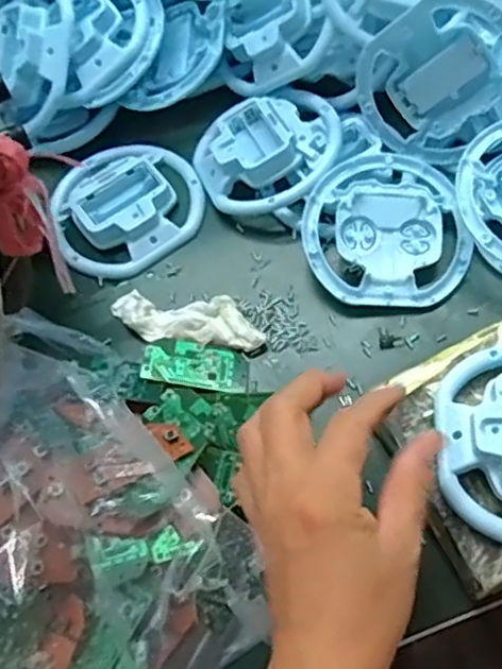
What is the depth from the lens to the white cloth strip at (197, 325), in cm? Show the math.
Edge pixels: (113, 315), (262, 332)
Real span across the view ≈ 9.2 cm
Span in pixels = √((262 − 113)² + (332 − 315)²) = 150 px
Focal length ≈ 700 px
Distance from the camera = focal length × real span / span in pixels = 700 × 9.2 / 150 = 42.9 cm
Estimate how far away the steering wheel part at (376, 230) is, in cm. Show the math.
Edge pixels: (301, 242), (473, 242)
Real span across the view ≈ 10.8 cm
Span in pixels = 473 − 301 = 172 px
Distance from the camera = focal length × real span / span in pixels = 700 × 10.8 / 172 = 44.0 cm
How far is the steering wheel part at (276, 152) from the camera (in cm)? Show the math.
Edge pixels: (193, 153), (338, 152)
Real span across the view ≈ 9.6 cm
Span in pixels = √((338 − 193)² + (153 − 152)²) = 145 px
Distance from the camera = focal length × real span / span in pixels = 700 × 9.6 / 145 = 46.3 cm
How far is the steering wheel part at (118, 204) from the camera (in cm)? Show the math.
Edge pixels: (49, 206), (205, 206)
Real span across the view ≈ 10.4 cm
Span in pixels = 205 − 49 = 156 px
Distance from the camera = focal length × real span / span in pixels = 700 × 10.4 / 156 = 46.7 cm
